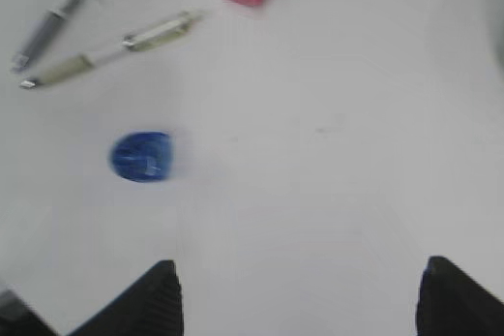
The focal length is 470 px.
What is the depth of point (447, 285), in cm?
10.0
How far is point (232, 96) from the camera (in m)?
0.37
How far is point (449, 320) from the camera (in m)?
0.10
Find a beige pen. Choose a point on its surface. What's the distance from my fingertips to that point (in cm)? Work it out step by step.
Where the fingertips would meet: at (297, 272), depth ~ 12.1 cm
Beige pen: at (146, 40), depth ~ 37.5 cm
Forward = object depth - fingertip depth = 37.5 - 12.1 = 25.4 cm
Right of the fingertips ~ -12.1 cm
Down from the fingertips ~ -12.9 cm
Total distance = sqrt(forward**2 + right**2 + down**2) = sqrt(25.4**2 + (-12.1)**2 + (-12.9)**2) = 31.0 cm
